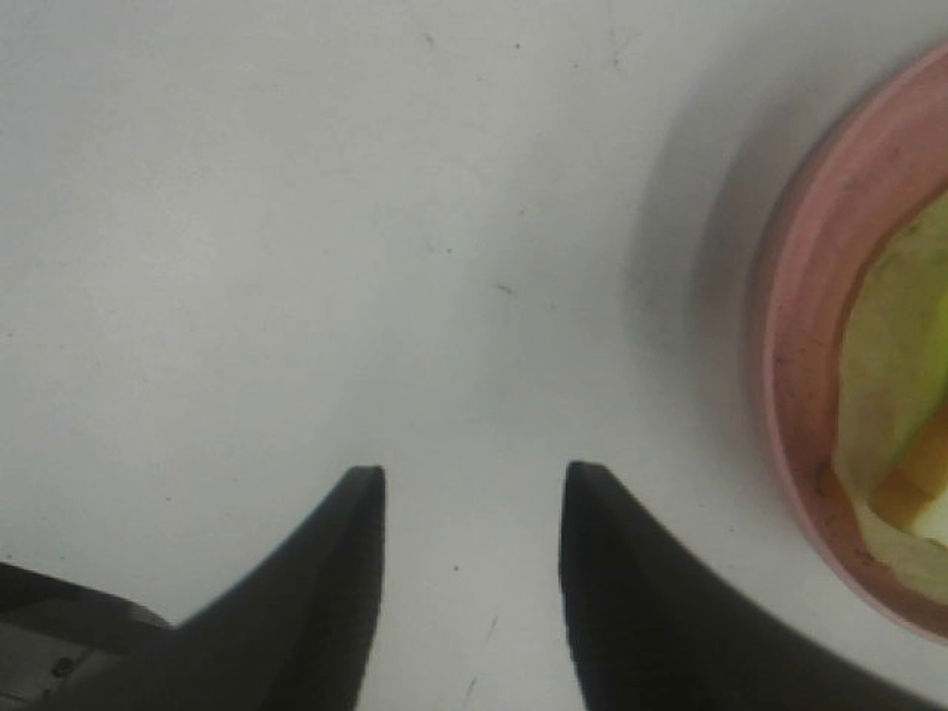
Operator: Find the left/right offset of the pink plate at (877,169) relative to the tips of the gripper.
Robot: My estimate is 13.6 cm to the right.
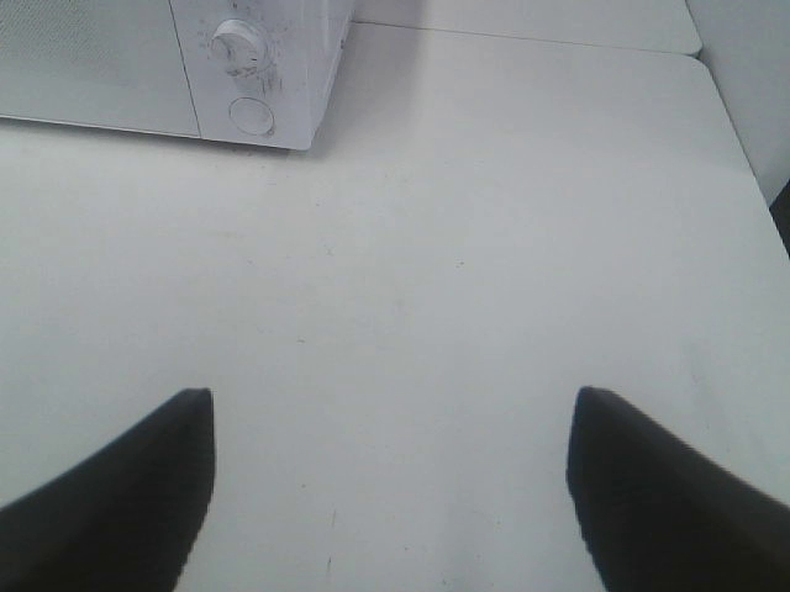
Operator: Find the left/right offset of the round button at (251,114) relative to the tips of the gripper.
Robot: My estimate is 10.6 cm to the left.
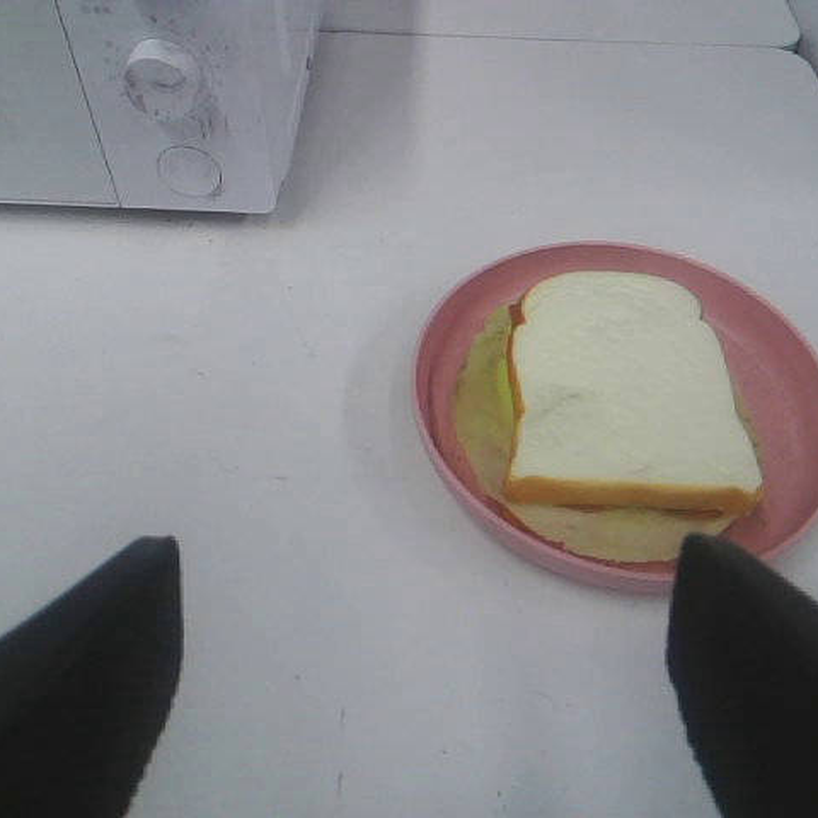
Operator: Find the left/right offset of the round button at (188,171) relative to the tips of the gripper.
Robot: My estimate is 13.1 cm to the left.
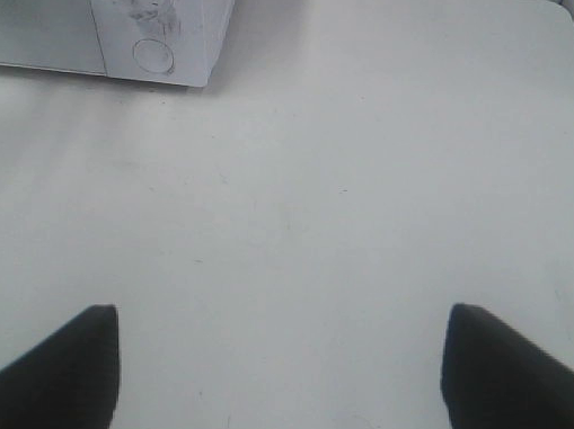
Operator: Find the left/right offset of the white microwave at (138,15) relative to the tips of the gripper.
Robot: My estimate is 10.7 cm to the left.
